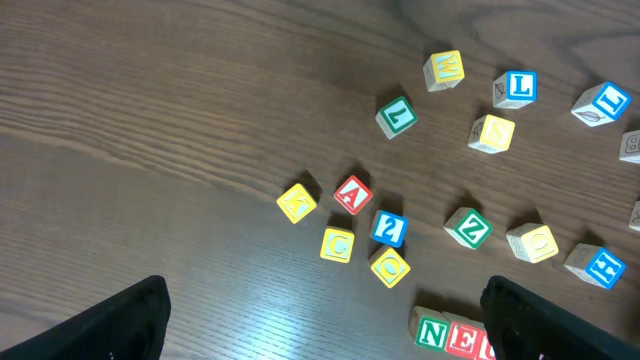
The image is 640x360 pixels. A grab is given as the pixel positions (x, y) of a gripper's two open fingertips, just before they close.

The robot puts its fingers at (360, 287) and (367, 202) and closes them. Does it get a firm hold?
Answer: No

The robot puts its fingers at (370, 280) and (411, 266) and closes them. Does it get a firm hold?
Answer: Yes

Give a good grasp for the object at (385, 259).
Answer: [[360, 244], [412, 253]]

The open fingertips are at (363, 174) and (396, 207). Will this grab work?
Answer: No

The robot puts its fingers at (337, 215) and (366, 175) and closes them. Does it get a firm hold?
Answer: Yes

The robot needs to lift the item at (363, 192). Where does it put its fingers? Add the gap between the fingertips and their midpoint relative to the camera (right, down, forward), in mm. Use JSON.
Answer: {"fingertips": [[328, 188], [375, 202]], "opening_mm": 52, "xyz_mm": [31, 16, 348]}

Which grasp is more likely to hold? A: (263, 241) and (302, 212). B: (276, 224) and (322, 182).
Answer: B

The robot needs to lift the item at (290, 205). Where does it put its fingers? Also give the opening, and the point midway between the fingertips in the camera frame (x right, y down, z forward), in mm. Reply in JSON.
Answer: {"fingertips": [[279, 218], [317, 187]], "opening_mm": 52, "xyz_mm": [-25, 24, 349]}

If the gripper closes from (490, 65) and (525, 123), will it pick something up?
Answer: Yes

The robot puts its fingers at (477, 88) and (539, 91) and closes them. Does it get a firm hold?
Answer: Yes

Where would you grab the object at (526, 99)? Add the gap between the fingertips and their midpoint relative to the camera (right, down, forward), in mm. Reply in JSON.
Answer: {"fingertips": [[477, 92], [540, 94]], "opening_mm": 68, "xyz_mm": [203, -94, 351]}

